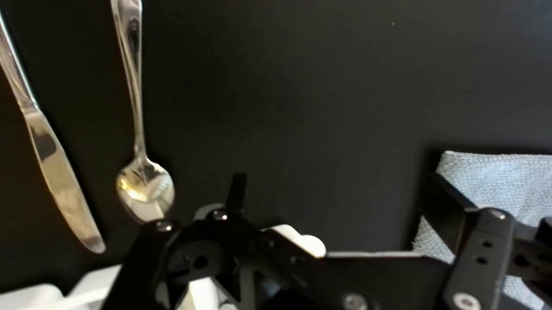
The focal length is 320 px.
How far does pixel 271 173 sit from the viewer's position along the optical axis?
0.259 m

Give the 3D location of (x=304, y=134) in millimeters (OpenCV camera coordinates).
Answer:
(22, -18, 255)

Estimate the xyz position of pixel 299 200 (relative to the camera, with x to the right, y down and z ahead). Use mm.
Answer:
(19, 39, 274)

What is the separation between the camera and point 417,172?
29.7cm

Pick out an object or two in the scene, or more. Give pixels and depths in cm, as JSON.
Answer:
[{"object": "knife", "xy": [60, 177], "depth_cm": 21.4}, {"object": "spoon", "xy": [146, 190], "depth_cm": 23.2}]

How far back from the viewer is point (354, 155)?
273 millimetres

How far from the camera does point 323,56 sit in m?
0.237

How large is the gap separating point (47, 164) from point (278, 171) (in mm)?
161

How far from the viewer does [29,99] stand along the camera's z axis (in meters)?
0.196

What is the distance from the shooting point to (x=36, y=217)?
0.222m

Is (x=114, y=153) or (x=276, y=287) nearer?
(x=276, y=287)

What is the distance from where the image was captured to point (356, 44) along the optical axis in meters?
0.241

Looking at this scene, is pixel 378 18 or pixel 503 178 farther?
pixel 503 178

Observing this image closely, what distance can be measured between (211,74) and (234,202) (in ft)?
0.406

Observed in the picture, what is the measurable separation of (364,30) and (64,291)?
0.306 meters

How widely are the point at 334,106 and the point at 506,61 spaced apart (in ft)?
0.538

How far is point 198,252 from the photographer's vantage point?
0.113 meters

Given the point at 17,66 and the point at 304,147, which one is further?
the point at 304,147
